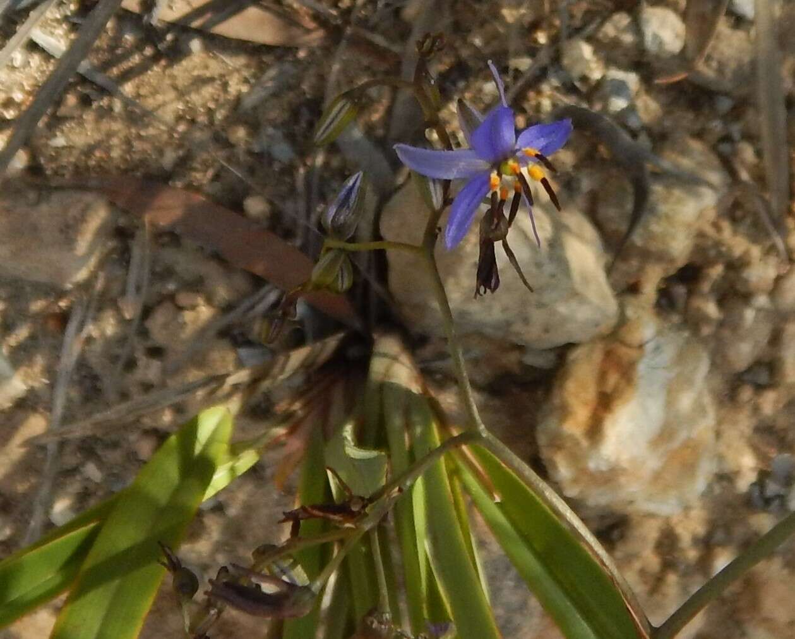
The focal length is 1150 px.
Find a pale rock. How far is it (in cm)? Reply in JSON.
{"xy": [511, 304], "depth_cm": 17.6}
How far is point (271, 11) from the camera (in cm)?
18.2
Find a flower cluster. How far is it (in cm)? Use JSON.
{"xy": [491, 175], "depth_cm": 14.9}
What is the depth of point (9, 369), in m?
0.189
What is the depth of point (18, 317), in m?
0.186
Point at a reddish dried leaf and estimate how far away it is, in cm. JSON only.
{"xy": [223, 237], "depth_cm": 18.1}
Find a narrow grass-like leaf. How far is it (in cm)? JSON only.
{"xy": [405, 506], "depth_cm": 16.6}
